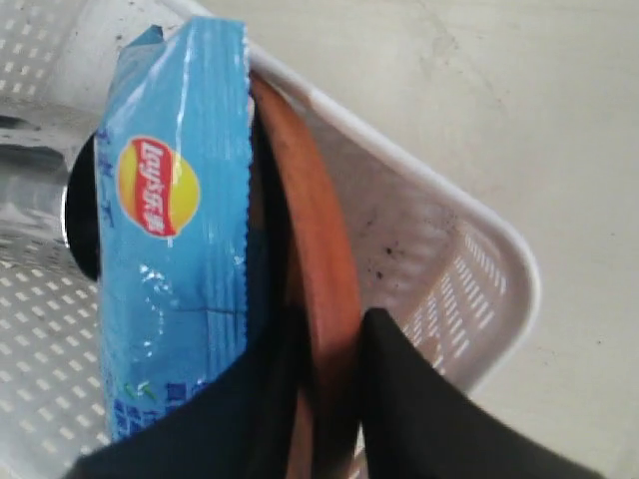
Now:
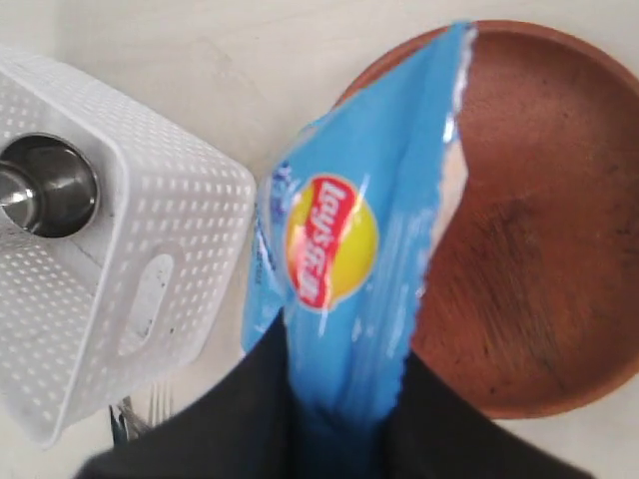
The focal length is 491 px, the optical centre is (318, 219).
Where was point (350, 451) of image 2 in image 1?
moved
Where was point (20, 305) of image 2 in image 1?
[67, 362]
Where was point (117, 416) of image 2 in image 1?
out of view
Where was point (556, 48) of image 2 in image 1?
out of view
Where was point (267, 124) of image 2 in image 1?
[509, 150]
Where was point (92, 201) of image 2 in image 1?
hidden
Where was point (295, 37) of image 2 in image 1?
[591, 39]
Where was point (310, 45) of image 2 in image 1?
[615, 58]
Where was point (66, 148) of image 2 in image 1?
hidden
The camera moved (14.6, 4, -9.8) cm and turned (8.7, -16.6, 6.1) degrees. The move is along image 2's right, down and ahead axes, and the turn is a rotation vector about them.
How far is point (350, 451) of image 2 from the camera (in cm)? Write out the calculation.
Match in image 1: it moved, so can't triangulate
Depth ~ 8.6 cm
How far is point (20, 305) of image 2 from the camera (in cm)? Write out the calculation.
Match in image 1: (67, 362)
Lens distortion: small
Without the rotation = (67, 362) rotated by (-8.7, 16.6, -6.1) degrees = (237, 448)
Parallax in x = 237 - 20 = 217 px
Pixels from centre = 237 - 318 = -81 px
Depth = (focal length * move right - pixels from centre * move ahead) / parallax = (491 * 14.6 - (-81) * (-9.8)) / 217 = (7168.6 - 793.8) / 217 = 6374.8 / 217 = 29.4 cm
